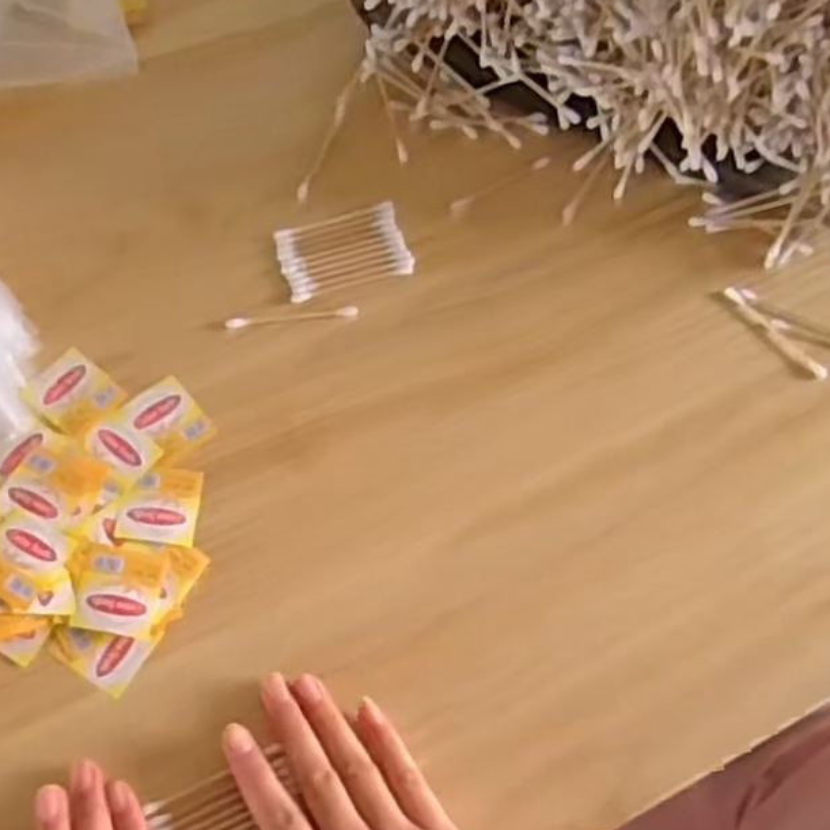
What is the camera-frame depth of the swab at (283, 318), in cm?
54.2
